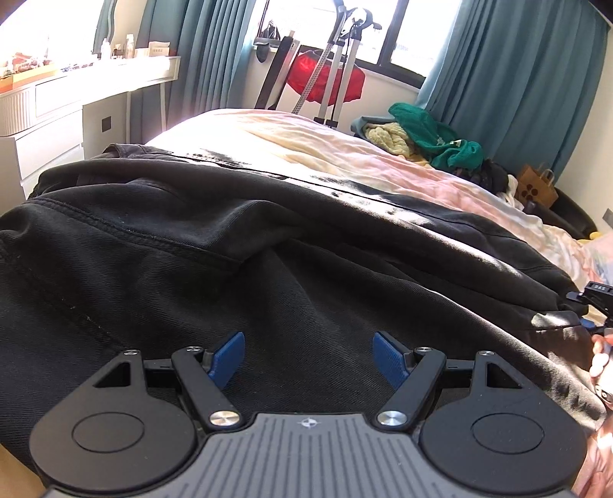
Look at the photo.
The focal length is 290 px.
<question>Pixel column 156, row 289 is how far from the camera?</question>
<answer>around 0.177 meters</answer>
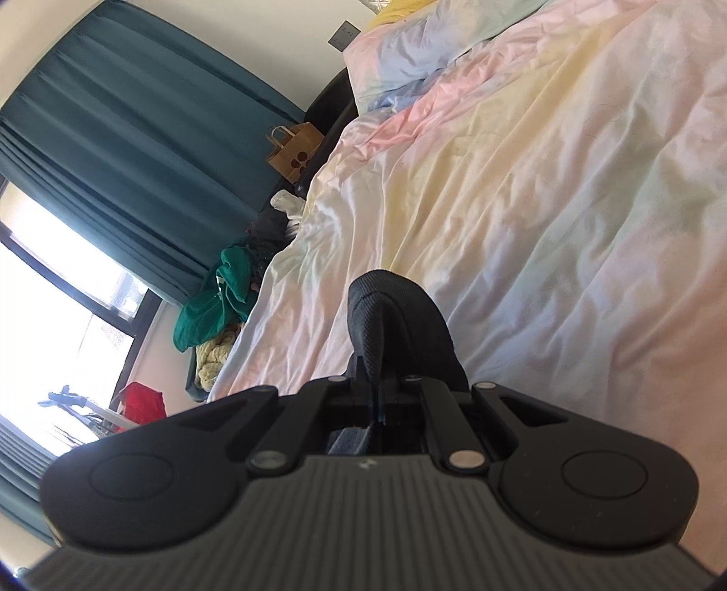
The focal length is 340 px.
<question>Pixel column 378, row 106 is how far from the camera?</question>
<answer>around 0.746 meters</answer>
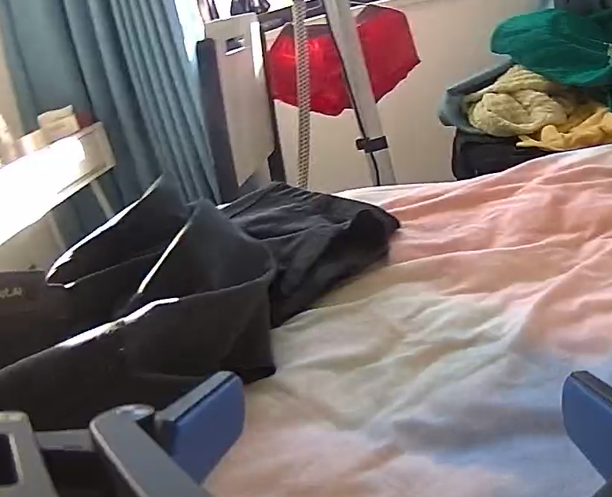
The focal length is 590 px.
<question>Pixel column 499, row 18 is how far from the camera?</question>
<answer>around 1.651 meters</answer>
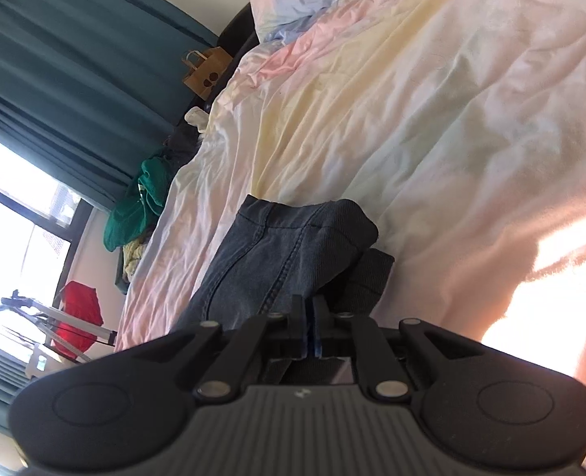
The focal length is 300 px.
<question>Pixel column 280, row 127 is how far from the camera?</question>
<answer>around 0.442 meters</answer>
